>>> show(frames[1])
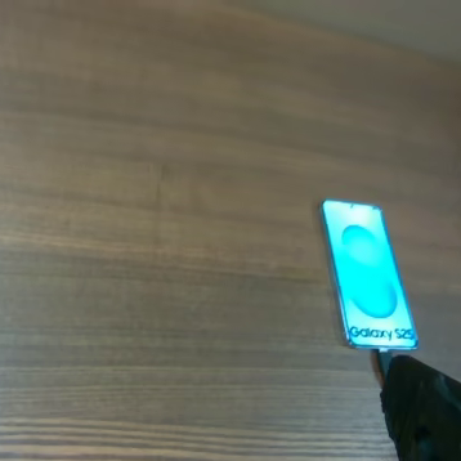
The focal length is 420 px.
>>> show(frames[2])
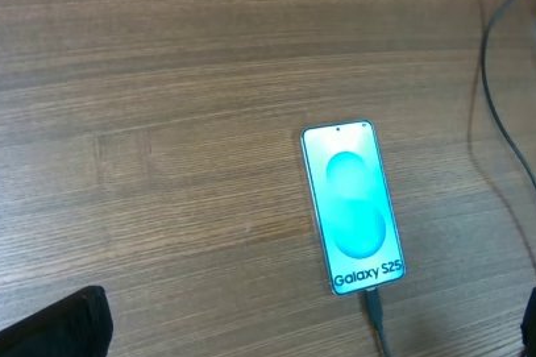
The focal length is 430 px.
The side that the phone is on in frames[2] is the right.
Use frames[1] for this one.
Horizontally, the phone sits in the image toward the right.
